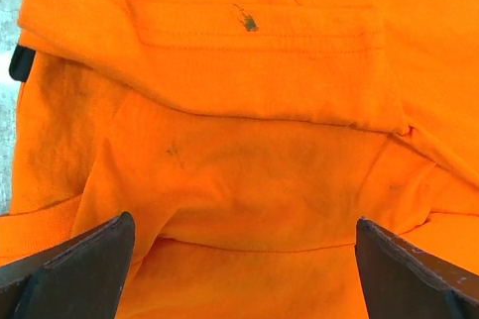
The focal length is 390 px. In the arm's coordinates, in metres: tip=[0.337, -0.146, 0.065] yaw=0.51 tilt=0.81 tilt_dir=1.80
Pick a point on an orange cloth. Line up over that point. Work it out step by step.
Orange cloth: pixel (250, 95)
Where the gripper would land: (223, 207)
Gap right in the image ≈ 0.011 m
Gap up in the image ≈ 0.053 m
Image right, in the arm's axes = (cos(yaw), sin(yaw)) = (cos(0.51), sin(0.51)) = (0.873, 0.488)
Image up, in the arm's axes = (-sin(yaw), cos(yaw)) = (-0.488, 0.873)
Move = gap right × image right + gap up × image up = 0.011 × (0.873, 0.488) + 0.053 × (-0.488, 0.873) = (-0.016, 0.052) m
Goal = tip + move = (0.337, -0.146) + (-0.016, 0.052) = (0.321, -0.094) m
Length of the move = √((-0.016)² + 0.052²) = 0.054 m
Lined up before the move (within 0.02 m)? 0.054 ≥ 0.02, so no
